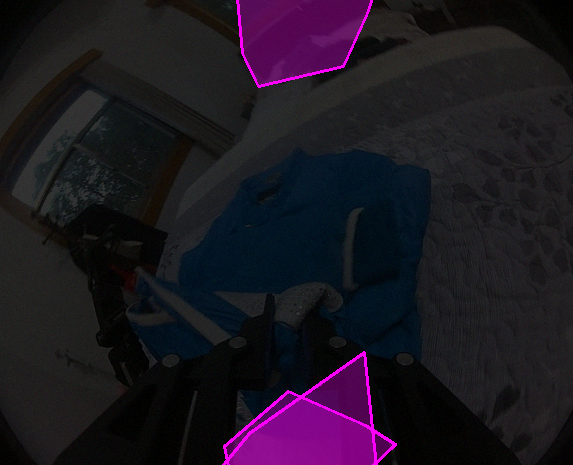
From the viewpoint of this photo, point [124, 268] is 115 cm away.
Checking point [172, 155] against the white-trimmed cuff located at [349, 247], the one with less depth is the white-trimmed cuff located at [349, 247].
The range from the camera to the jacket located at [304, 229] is 25 cm.
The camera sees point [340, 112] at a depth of 35 cm.
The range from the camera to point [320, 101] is 42 cm.
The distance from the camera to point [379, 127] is 27 cm.
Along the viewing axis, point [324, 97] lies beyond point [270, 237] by 13 cm.
